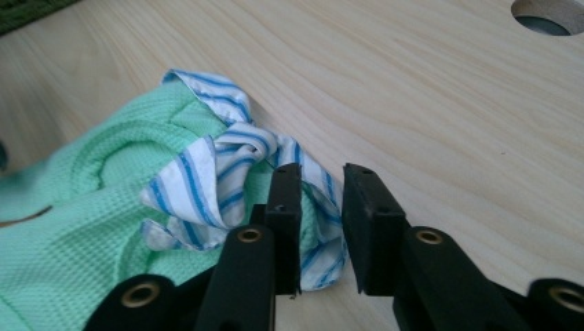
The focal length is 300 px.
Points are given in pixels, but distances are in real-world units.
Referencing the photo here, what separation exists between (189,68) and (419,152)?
0.163 metres

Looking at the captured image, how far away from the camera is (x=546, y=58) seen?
19.0 cm

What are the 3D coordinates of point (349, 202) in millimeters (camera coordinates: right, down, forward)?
(18, 11, 91)

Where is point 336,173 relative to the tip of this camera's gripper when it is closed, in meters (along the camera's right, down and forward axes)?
(0.016, -0.002, 0.050)

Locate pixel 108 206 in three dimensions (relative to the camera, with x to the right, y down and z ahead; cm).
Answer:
(-8.2, 1.8, 13.3)

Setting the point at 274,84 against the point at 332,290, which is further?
the point at 274,84

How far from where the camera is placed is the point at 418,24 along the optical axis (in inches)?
8.55

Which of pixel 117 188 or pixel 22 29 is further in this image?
pixel 22 29

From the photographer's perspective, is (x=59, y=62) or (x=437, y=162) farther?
(x=59, y=62)

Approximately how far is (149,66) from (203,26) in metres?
0.054

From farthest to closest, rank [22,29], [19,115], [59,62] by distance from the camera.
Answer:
[22,29]
[59,62]
[19,115]

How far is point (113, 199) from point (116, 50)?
0.153 meters

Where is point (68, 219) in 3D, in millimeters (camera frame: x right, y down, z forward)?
(-98, 24, 130)

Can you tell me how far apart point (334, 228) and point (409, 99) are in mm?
102

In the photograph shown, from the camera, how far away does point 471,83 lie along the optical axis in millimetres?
185

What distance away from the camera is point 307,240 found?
0.122 meters

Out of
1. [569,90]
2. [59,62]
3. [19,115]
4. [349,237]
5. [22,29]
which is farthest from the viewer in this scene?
[22,29]

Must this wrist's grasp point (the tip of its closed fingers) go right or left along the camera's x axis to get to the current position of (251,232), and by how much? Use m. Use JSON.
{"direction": "left", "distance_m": 0.018}

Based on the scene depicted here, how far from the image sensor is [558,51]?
7.56 inches

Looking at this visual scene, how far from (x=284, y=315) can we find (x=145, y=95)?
137mm

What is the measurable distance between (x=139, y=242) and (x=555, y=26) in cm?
30.0

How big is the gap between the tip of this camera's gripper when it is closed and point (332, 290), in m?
0.055

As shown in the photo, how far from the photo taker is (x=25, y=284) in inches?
4.96

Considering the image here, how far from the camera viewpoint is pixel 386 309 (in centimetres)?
12.8

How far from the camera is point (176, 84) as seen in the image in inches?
6.73

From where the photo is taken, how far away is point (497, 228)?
5.53 inches

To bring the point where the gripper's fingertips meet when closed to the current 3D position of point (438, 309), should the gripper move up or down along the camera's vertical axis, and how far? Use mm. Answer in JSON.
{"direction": "down", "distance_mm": 18}
